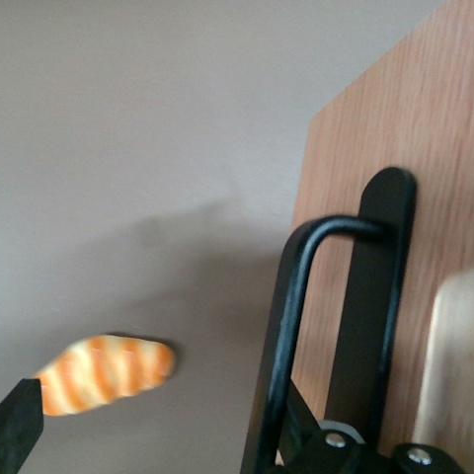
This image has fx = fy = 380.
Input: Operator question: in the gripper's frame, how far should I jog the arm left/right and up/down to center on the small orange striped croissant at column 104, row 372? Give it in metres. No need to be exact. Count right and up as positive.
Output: -0.05, -0.09
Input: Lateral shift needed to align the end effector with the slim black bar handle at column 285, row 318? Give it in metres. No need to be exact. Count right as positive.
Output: 0.05
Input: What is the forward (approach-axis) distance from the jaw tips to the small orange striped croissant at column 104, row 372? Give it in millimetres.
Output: 159
